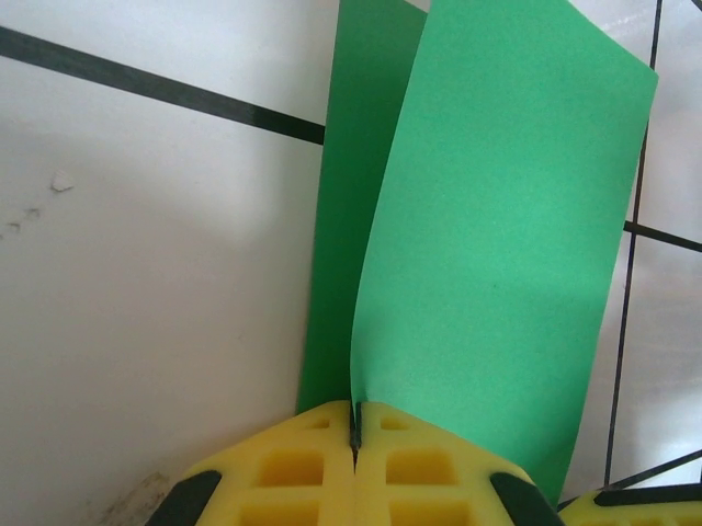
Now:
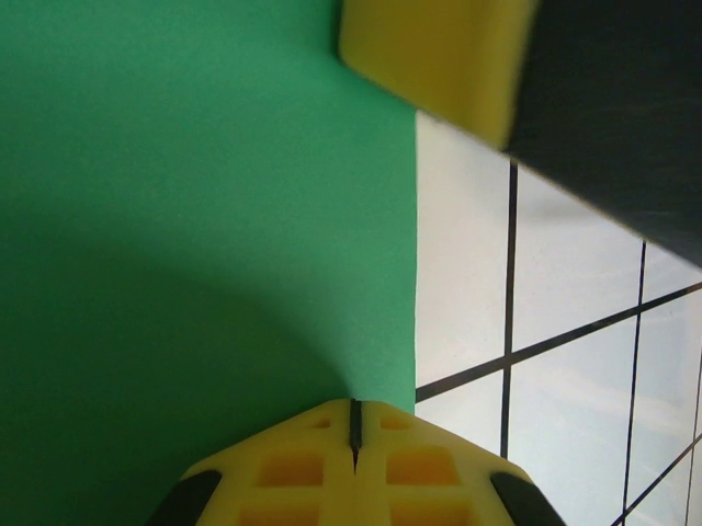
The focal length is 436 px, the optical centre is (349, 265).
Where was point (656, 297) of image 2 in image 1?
out of view
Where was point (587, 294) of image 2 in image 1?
[665, 437]
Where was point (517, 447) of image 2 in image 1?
out of view
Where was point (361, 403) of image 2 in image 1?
on the gripper
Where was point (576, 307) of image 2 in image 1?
[656, 448]
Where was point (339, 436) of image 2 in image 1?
on the gripper
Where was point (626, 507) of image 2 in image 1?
out of view
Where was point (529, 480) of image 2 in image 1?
on the gripper
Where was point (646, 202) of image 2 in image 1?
out of view
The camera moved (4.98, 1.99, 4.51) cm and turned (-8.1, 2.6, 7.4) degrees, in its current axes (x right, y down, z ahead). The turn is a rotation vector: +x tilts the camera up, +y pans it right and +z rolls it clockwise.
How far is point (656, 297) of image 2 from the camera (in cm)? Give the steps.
Same point in image 1: out of view, so can't triangulate
Estimated depth ~ 20.1 cm
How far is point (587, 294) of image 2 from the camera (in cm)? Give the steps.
Same point in image 1: (665, 437)
Lens distortion: small
Corrected for the turn = (665, 437) rotated by (8.1, -2.6, -7.4) degrees = (639, 328)
Disparity in x = 639 - 587 = 52 px
Pixels from centre = 639 - 349 = 290 px
Depth = (focal length * move right - pixels from centre * move ahead) / disparity = (436 * 4.98 - 290 * 4.51) / 52 = (2171.28 - 1307.9) / 52 = 863.38 / 52 = 16.6 cm
